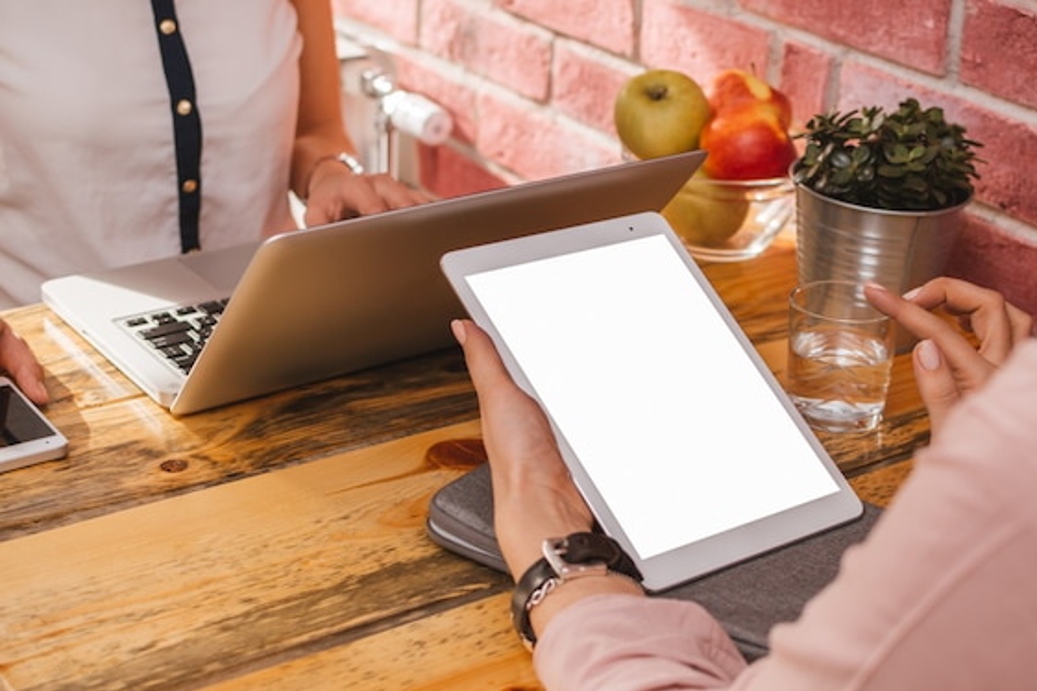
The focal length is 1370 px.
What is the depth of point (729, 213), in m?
1.411
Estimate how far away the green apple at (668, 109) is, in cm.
140.5
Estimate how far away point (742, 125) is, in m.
1.372
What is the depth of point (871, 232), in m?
1.209
